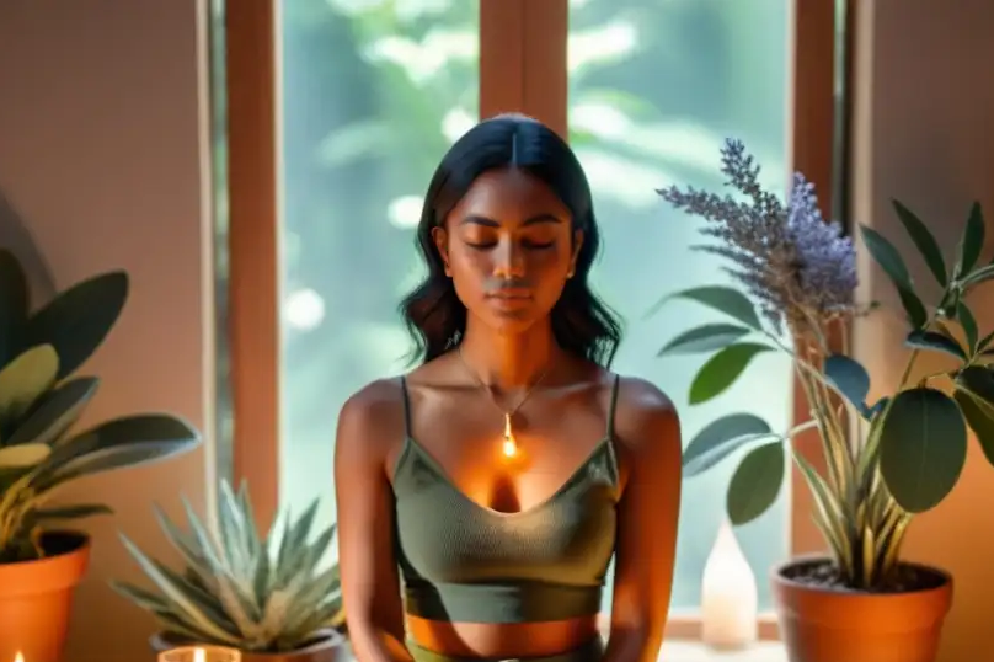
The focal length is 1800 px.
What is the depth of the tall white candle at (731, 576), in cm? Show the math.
Edge pixels: (727, 519), (727, 650)
True size ≈ 23.4 cm
Apparent size = 650 - 519 = 131 px
Depth = focal length * true size / apparent size = 1800 * 23.4 / 131 = 321.5 cm
